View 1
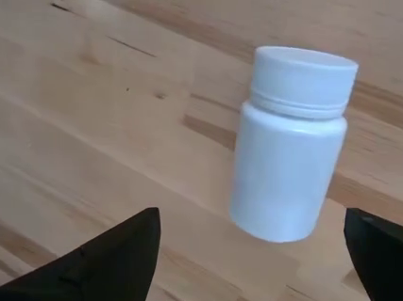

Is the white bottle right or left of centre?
right
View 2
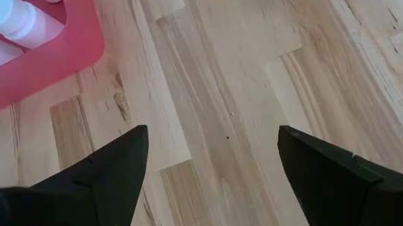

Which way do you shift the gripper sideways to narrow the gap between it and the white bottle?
left
